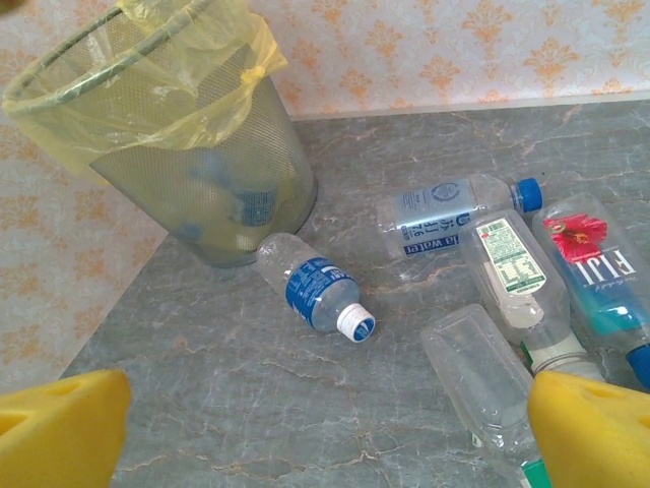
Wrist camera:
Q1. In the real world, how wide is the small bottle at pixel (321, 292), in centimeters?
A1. 5.7 cm, roughly.

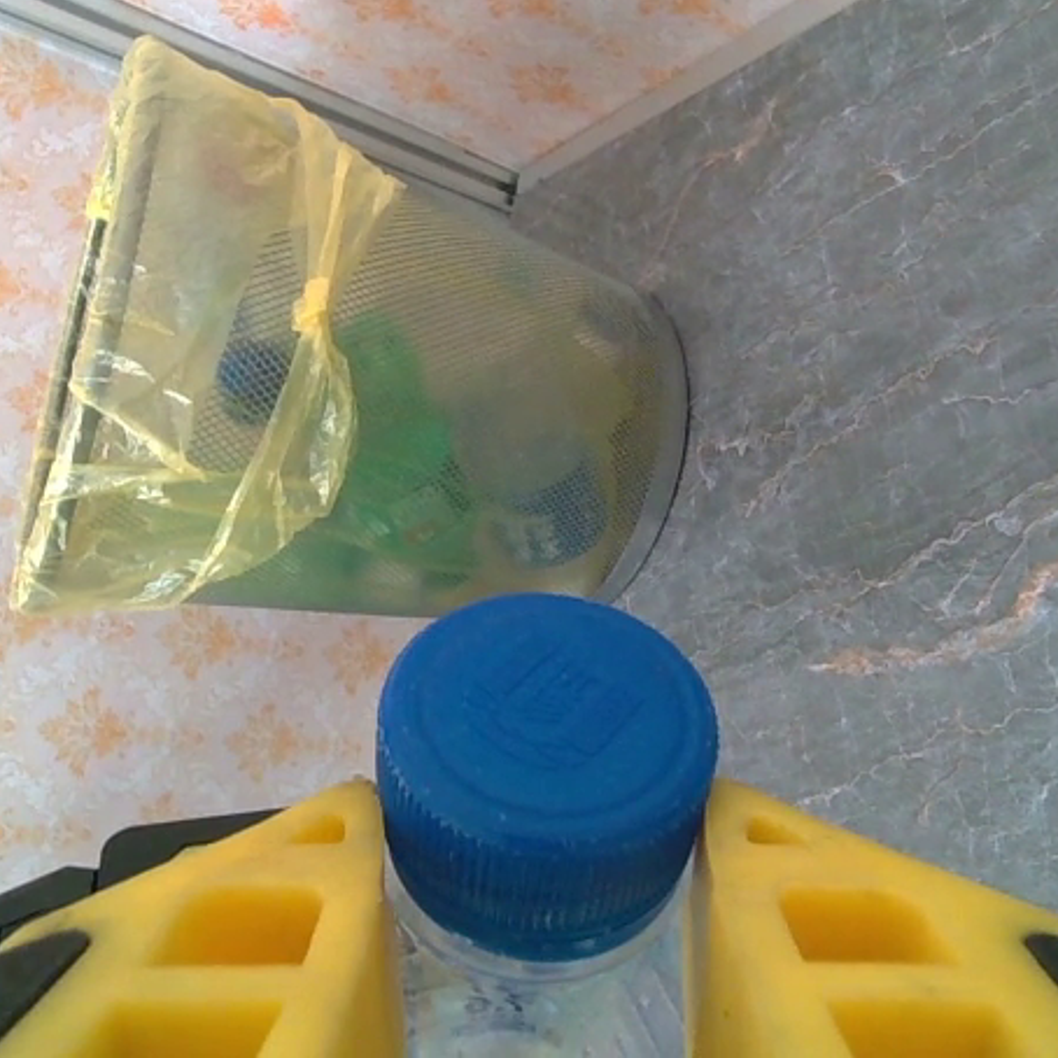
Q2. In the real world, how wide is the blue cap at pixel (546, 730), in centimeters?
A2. 3.0 cm, roughly.

